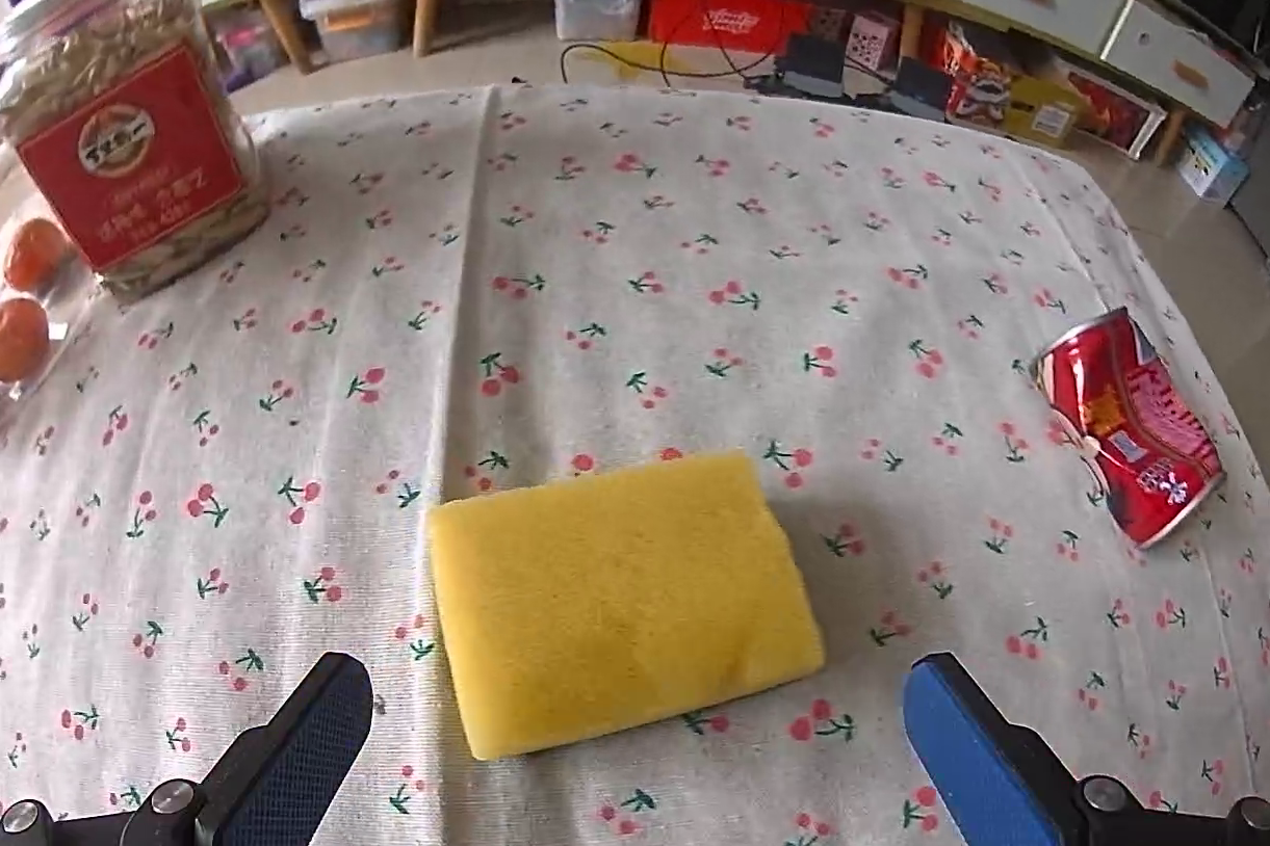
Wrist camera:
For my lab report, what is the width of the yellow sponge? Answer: around 8.4cm
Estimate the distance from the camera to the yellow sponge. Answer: around 14.0cm
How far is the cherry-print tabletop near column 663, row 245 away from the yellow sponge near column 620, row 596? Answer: around 15.2cm
